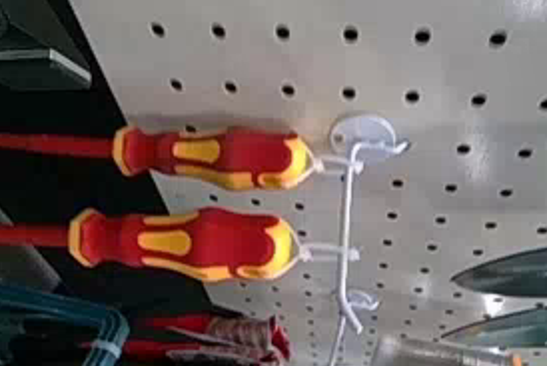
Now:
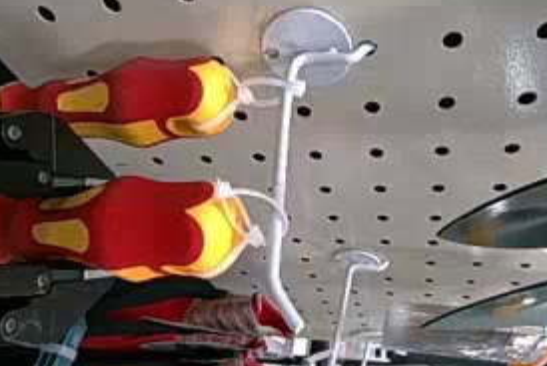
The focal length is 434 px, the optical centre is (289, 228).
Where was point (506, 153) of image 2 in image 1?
[486, 227]
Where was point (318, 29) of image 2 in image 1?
[375, 128]
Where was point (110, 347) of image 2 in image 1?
[138, 350]
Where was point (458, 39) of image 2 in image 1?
[467, 149]
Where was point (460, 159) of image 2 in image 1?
[452, 228]
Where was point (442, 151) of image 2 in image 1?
[440, 220]
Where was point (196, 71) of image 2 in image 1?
[289, 144]
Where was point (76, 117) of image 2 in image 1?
[188, 162]
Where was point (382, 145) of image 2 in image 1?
[398, 210]
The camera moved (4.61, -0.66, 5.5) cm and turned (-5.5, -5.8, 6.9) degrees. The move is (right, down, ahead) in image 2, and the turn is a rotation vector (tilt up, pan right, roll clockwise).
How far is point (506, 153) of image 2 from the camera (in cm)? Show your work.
Match in image 1: (486, 227)
Lens distortion: small
With the camera's turn undone = (486, 227) rotated by (5.5, 5.8, -6.9) degrees = (539, 156)
Shift in x = 539 - 506 = 33 px
Pixels from centre = 539 - 289 = 250 px
Depth = (focal length × move right - pixels from centre × move ahead) / shift = (434 × 4.61 - 250 × 5.5) / 33 = (2000.74 - 1375) / 33 = 625.74 / 33 = 19.0 cm
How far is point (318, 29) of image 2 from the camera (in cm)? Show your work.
Match in image 1: (375, 128)
Lens distortion: small
With the camera's turn undone = (375, 128) rotated by (5.5, 5.8, -6.9) degrees = (409, 67)
Shift in x = 409 - 318 = 91 px
Pixels from centre = 409 - 289 = 120 px
Depth = (focal length × move right - pixels from centre × move ahead) / shift = (434 × 4.61 - 120 × 5.5) / 91 = (2000.74 - 660) / 91 = 1340.74 / 91 = 14.7 cm
